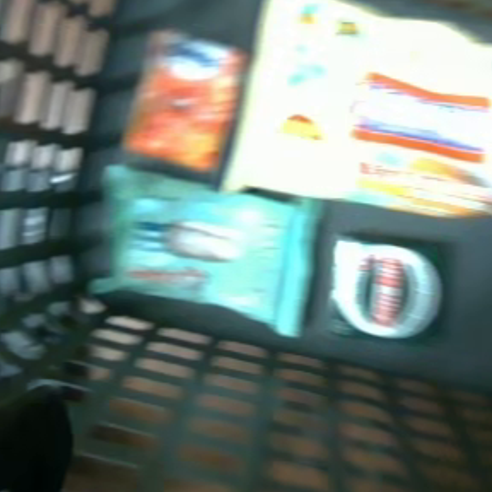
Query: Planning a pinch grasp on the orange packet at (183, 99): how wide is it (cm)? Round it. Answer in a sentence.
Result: The width of the orange packet at (183, 99) is 6 cm.
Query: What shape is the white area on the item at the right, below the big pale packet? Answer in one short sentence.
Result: It is round.
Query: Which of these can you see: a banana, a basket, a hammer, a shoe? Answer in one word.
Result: Basket
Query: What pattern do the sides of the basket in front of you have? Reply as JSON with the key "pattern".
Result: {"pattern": "grid of openings"}
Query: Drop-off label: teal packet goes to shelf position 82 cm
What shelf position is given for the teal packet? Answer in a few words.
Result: 82 cm
